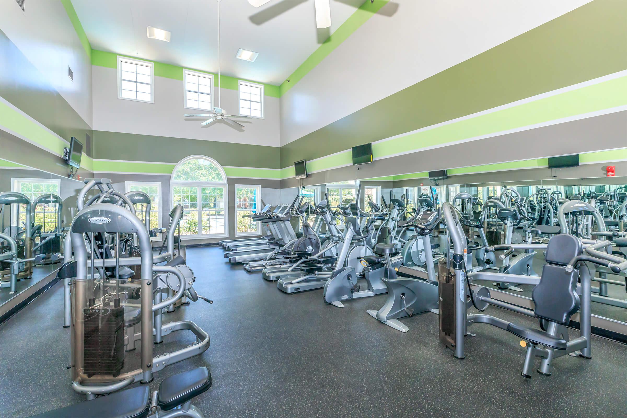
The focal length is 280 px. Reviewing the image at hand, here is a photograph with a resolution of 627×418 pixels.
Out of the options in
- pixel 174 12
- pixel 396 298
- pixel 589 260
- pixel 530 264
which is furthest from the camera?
pixel 174 12

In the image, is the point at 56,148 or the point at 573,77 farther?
the point at 56,148

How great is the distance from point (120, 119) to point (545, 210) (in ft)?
33.9

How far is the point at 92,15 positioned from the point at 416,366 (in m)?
9.36

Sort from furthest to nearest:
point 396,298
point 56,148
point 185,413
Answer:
point 56,148, point 396,298, point 185,413

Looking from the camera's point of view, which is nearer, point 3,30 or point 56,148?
point 3,30

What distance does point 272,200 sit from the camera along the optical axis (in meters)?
10.5

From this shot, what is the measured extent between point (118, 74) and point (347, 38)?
22.2 ft

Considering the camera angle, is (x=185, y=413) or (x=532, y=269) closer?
(x=185, y=413)

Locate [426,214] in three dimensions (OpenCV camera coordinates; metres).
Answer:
(1.33, 0.06, 3.34)

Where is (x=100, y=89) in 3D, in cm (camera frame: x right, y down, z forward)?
(-613, -344, 819)

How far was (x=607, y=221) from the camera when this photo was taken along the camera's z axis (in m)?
3.14

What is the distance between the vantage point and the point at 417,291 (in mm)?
3494

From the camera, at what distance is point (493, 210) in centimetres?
420

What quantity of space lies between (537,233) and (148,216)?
551 centimetres

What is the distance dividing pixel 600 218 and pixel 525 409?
2.43 m

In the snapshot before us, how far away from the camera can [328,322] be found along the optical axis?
3.37 metres

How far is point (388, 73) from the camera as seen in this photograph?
18.2 ft

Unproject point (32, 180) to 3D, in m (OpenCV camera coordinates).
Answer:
(-4.09, -0.42, 4.13)

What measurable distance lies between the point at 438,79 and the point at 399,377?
4.31m

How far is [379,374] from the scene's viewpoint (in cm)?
233

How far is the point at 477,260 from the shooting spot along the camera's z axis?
4.73 metres

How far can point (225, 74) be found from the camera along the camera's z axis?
959 cm
